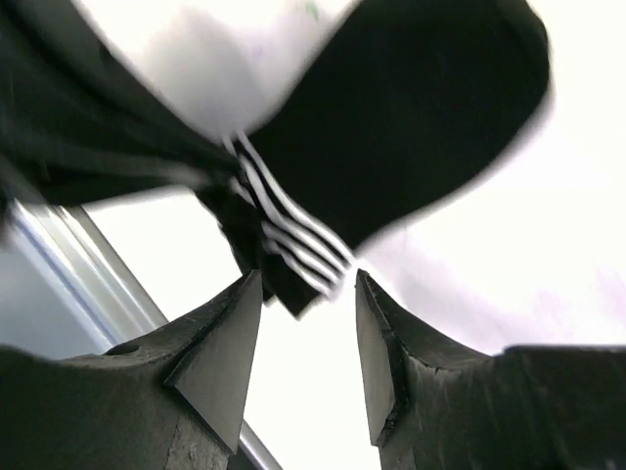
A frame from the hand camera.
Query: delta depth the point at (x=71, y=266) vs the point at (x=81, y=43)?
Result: 0.189 metres
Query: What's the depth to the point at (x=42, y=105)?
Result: 0.099 metres
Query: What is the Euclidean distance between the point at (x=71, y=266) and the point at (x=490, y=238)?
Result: 0.304 metres
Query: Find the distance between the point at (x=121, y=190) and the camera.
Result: 0.164 metres
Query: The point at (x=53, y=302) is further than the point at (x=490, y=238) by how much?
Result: 0.176 metres
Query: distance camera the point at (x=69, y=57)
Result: 0.107 metres
